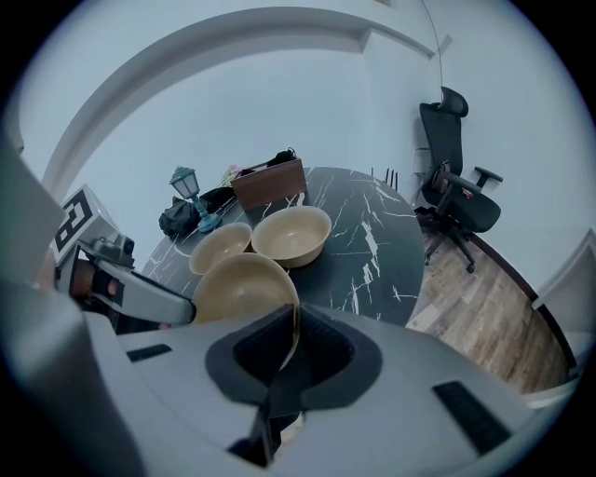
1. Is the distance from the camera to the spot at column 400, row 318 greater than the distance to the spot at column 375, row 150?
no
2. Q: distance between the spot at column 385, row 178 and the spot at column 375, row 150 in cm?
approximately 22.6 cm
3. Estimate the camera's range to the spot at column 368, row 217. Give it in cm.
approximately 25.6 cm
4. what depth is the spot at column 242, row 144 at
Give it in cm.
approximately 58.5 cm
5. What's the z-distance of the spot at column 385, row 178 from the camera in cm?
approximately 89.8 cm
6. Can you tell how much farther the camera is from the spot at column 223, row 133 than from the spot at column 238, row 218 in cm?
approximately 15.0 cm
